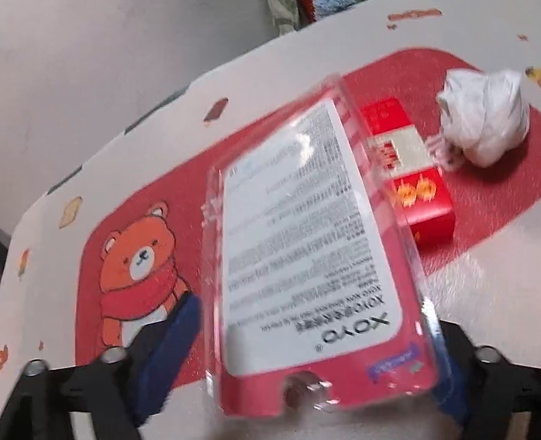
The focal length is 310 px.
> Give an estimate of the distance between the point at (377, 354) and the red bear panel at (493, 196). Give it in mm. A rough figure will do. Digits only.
105
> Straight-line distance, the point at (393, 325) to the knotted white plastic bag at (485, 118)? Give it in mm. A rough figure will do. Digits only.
106
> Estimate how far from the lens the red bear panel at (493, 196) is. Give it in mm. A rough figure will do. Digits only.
127
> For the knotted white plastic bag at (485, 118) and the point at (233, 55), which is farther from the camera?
point at (233, 55)
